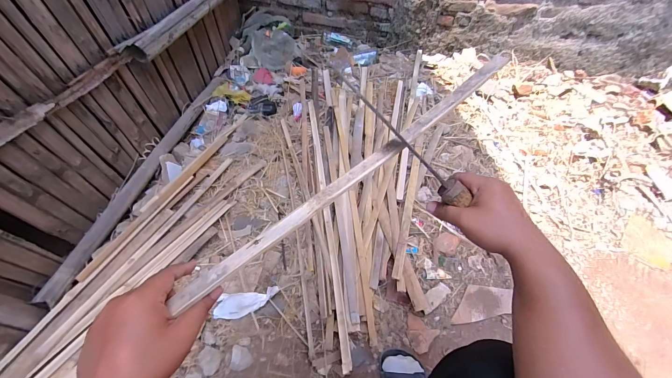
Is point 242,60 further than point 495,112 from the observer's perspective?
Yes

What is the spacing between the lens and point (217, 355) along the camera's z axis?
68.9 centimetres

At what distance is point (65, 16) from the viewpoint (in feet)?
2.235

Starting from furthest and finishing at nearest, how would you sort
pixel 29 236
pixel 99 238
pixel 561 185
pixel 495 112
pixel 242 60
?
pixel 242 60 > pixel 495 112 > pixel 561 185 > pixel 99 238 > pixel 29 236

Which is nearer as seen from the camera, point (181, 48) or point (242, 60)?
point (181, 48)

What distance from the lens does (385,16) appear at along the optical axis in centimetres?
131.8

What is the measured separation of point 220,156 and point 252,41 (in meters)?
0.580

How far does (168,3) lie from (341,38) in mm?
724

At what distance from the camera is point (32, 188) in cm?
66.3

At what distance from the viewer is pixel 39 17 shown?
636 millimetres

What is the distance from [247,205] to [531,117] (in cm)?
110.2

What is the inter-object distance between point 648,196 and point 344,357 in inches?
43.99

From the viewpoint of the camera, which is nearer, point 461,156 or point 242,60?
point 461,156

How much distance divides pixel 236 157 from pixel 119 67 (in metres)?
0.398

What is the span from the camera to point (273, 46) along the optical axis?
132.3 cm

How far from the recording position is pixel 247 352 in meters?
0.698

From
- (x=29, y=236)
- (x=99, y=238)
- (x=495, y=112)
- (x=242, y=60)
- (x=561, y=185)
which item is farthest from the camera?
(x=242, y=60)

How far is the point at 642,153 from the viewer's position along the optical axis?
1.052 m

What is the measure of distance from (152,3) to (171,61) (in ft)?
0.559

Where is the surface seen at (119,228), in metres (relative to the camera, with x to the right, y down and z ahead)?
(-0.592, 0.107, 0.804)

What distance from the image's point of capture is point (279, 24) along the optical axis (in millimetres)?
1403

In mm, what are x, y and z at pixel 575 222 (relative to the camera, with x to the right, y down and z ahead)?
(754, 107, 928)

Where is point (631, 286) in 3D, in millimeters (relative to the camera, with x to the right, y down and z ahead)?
(817, 269, 815)
